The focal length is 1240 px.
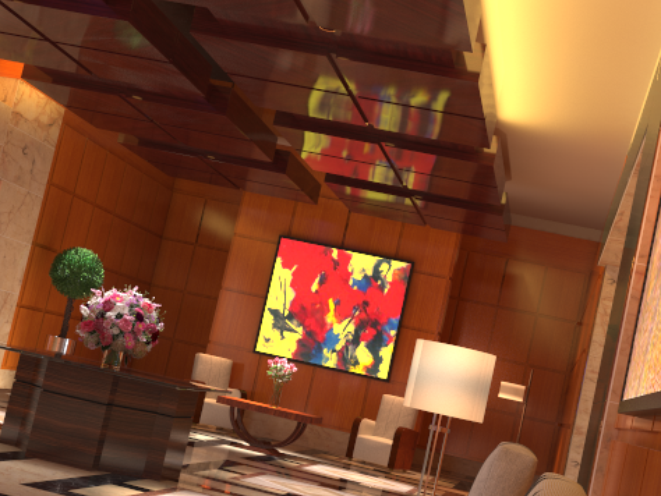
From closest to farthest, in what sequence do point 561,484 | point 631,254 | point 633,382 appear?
point 561,484 < point 633,382 < point 631,254

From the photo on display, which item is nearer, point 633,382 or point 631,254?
point 633,382

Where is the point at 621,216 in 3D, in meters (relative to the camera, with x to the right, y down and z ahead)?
(2.26, -0.24, 9.57)

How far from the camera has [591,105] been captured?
39.6ft

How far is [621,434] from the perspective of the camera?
4.91m

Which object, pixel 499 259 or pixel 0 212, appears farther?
pixel 499 259

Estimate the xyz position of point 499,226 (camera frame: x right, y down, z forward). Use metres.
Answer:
(2.08, -0.27, 15.15)

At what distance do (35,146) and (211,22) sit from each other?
594 cm

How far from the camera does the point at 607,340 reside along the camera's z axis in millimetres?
6199

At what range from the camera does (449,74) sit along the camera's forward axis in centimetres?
876

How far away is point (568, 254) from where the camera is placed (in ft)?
63.5

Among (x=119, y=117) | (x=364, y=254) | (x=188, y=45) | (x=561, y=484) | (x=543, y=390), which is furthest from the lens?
(x=543, y=390)

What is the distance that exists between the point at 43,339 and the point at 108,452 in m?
7.77

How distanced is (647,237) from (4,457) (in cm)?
523

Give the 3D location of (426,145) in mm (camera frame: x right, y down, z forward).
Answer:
(904, -968, 11667)

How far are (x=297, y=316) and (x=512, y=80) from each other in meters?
6.70

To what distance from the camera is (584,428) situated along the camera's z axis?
12.2 m

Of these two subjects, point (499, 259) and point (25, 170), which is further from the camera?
point (499, 259)

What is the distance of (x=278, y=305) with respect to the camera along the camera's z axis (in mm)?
17668

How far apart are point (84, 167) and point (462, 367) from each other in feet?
41.2

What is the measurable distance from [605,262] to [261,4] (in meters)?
5.61

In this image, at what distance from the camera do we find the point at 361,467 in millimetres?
15678

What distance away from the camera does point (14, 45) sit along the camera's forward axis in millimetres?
10958
